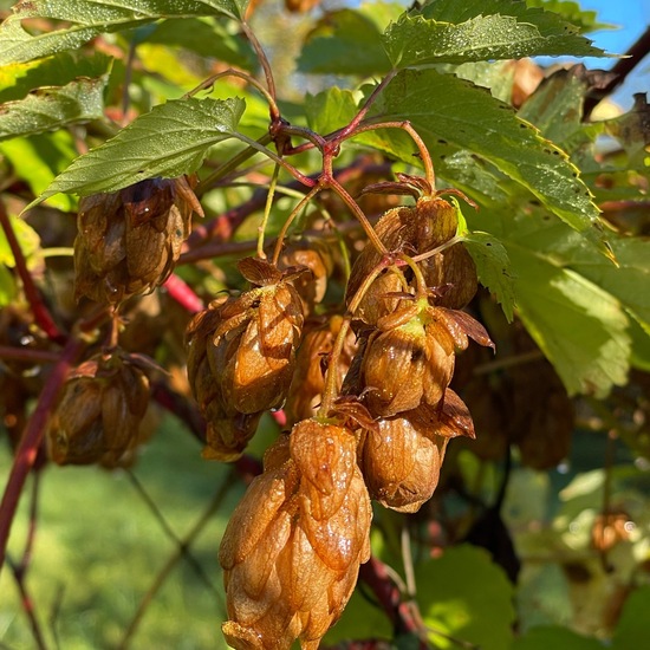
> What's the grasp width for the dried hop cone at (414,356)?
0.018 m
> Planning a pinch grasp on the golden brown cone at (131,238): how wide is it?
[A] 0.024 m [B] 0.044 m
[A]
